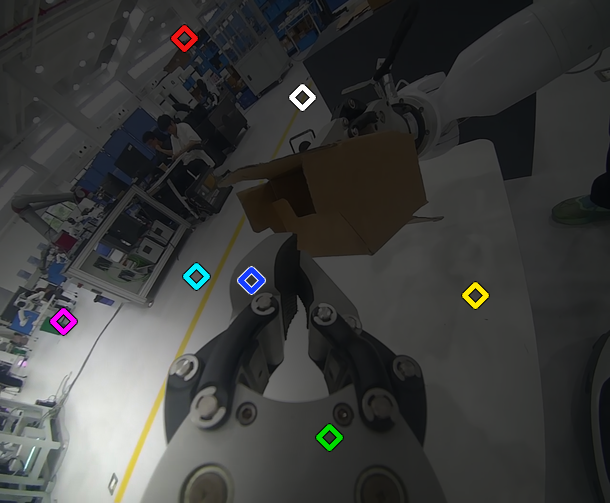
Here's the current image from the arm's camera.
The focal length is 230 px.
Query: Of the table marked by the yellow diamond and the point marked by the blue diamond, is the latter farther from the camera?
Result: No
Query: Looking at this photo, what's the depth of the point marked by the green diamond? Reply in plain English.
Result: The point marked by the green diamond has a depth from the camera of 5 centimetres.
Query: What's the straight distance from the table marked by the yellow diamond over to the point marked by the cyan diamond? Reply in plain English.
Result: Going straight from the table marked by the yellow diamond to the point marked by the cyan diamond covers 238 centimetres.
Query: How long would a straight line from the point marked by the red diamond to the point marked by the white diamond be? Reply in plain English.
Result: distance from the point marked by the red diamond to the point marked by the white diamond is roughly 451 centimetres
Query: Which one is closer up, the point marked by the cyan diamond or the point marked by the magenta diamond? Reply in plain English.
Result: Comparing the point marked by the cyan diamond with the point marked by the magenta diamond, the nearer to the camera is the point marked by the cyan diamond.
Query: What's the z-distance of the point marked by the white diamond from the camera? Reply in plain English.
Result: The point marked by the white diamond has a depth from the camera of 333 centimetres.
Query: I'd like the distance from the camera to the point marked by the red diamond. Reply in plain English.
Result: Judging by eye, the point marked by the red diamond is 519 centimetres from the camera.
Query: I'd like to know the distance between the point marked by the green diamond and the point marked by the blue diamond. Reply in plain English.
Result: The straight-line distance between the point marked by the green diamond and the point marked by the blue diamond is 6 centimetres.
